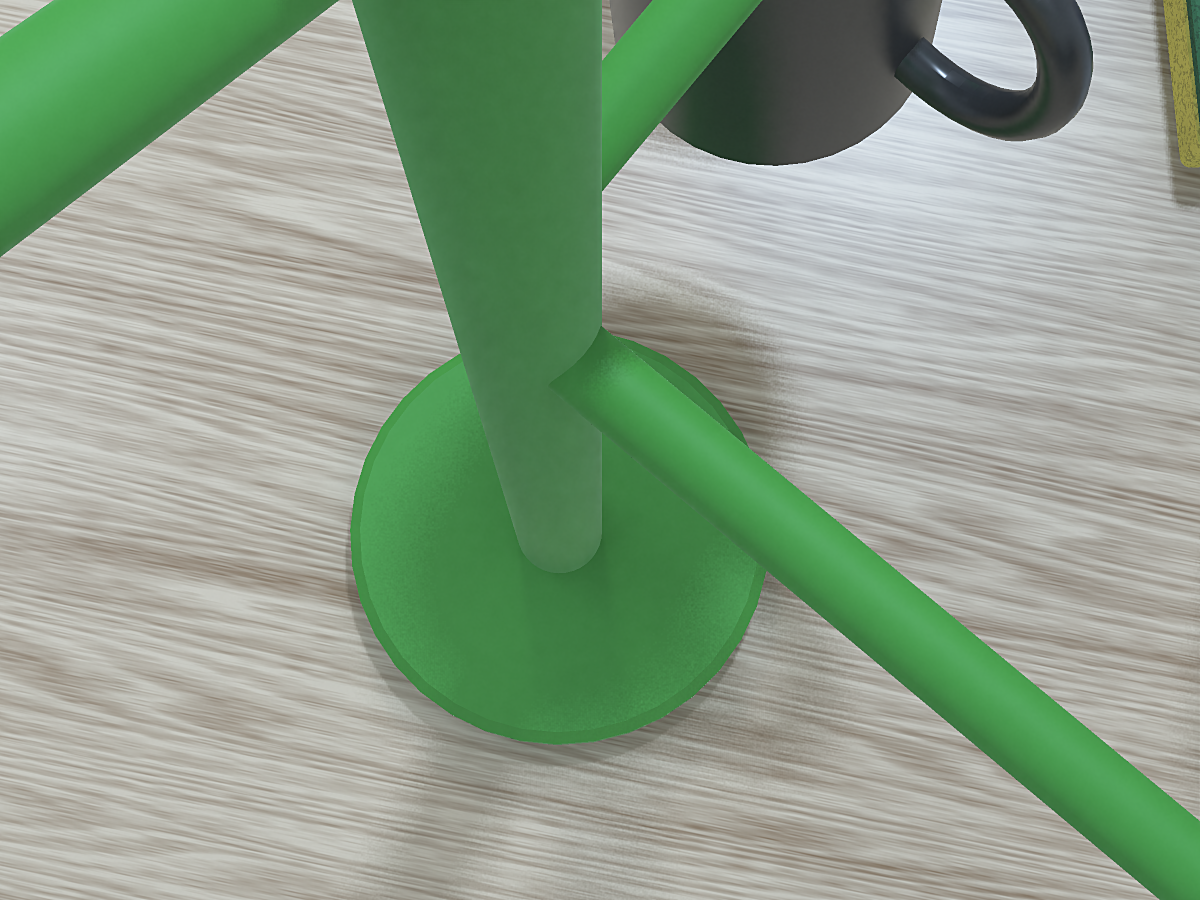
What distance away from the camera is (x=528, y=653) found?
0.550 metres

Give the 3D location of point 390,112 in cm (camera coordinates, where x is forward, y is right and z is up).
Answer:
(20.7, -2.1, 3.4)

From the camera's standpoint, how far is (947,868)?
21.81 inches

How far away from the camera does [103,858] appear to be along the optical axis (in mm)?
555

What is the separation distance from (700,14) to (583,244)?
0.036 m

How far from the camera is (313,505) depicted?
1.874 feet

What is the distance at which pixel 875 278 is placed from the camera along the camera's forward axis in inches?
22.92

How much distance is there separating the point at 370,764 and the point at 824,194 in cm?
20.3

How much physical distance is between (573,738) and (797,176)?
17.1 centimetres

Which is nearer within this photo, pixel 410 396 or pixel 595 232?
pixel 595 232

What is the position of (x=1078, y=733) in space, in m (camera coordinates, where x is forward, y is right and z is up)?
(0.297, 0.069, -0.041)

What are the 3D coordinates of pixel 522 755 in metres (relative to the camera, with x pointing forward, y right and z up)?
(0.559, -0.021, -0.082)

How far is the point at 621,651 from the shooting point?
21.66 inches

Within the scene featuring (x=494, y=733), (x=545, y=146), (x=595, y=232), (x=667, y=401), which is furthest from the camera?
(x=494, y=733)

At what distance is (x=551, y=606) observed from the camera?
55.2 centimetres

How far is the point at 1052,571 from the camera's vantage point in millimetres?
568

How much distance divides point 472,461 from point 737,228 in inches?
4.00

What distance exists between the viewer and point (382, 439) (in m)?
0.561

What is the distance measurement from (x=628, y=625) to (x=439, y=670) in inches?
2.03

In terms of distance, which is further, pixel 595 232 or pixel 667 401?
pixel 667 401

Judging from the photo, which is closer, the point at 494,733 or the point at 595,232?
the point at 595,232

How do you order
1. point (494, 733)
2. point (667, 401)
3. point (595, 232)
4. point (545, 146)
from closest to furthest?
point (545, 146) < point (595, 232) < point (667, 401) < point (494, 733)

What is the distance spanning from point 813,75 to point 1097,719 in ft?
0.777
